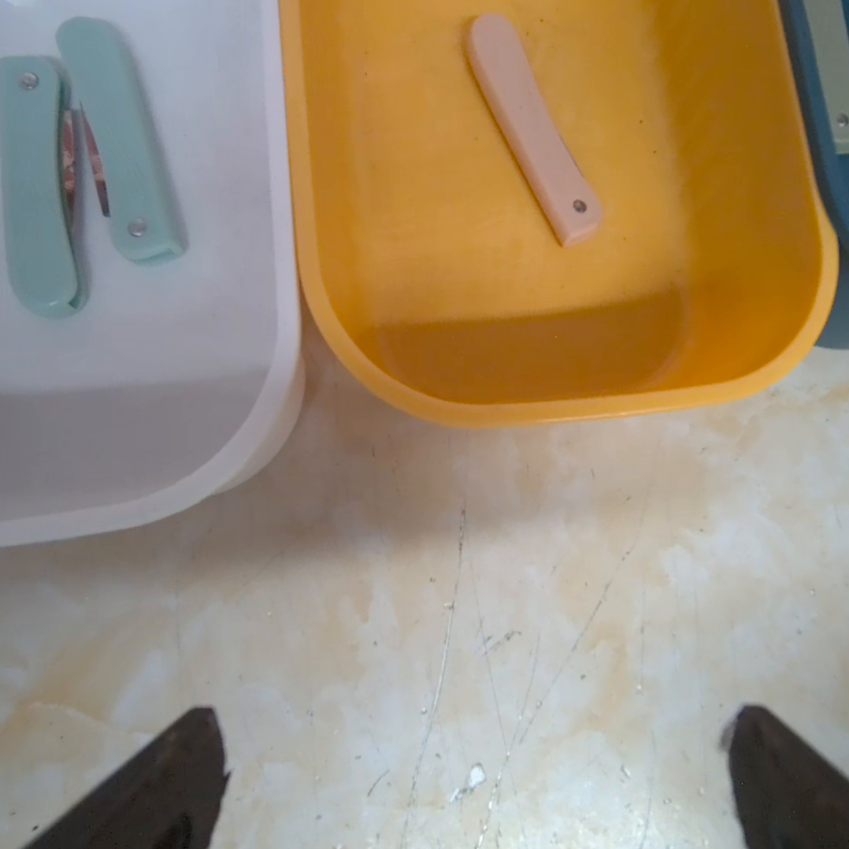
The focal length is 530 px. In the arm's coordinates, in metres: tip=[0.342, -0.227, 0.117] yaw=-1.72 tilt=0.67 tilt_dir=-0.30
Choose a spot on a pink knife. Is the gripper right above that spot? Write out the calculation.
Pink knife: pixel (531, 127)
Spot straight below the gripper: (435, 637)
Error right in the image ~ 0.038 m
Error up in the image ~ 0.191 m
Image right, in the arm's axes = (cos(yaw), sin(yaw)) = (cos(-1.72), sin(-1.72)) = (-0.149, -0.989)
Image up, in the arm's axes = (-sin(yaw), cos(yaw)) = (0.989, -0.149)
Move = error right * image right + error up * image up = 0.038 * (-0.149, -0.989) + 0.191 * (0.989, -0.149) = (0.183, -0.066) m
New position = tip + move = (0.342, -0.227) + (0.183, -0.066) = (0.525, -0.293) m
Length of the move = sqrt(0.183**2 + (-0.066)**2) = 0.195 m
Lined up (within 0.02 m)? 0.195 >= 0.02, so no
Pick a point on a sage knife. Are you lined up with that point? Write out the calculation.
Sage knife: pixel (842, 74)
Spot straight below the gripper: (435, 637)
Error right in the image ~ 0.182 m
Error up in the image ~ 0.227 m
Image right, in the arm's axes = (cos(yaw), sin(yaw)) = (cos(-1.72), sin(-1.72)) = (-0.149, -0.989)
Image up, in the arm's axes = (-sin(yaw), cos(yaw)) = (0.989, -0.149)
Move = error right * image right + error up * image up = 0.182 * (-0.149, -0.989) + 0.227 * (0.989, -0.149) = (0.197, -0.214) m
New position = tip + move = (0.342, -0.227) + (0.197, -0.214) = (0.539, -0.441) m
Length of the move = sqrt(0.197**2 + (-0.214)**2) = 0.291 m
Lined up (within 0.02 m)? 0.291 >= 0.02, so no
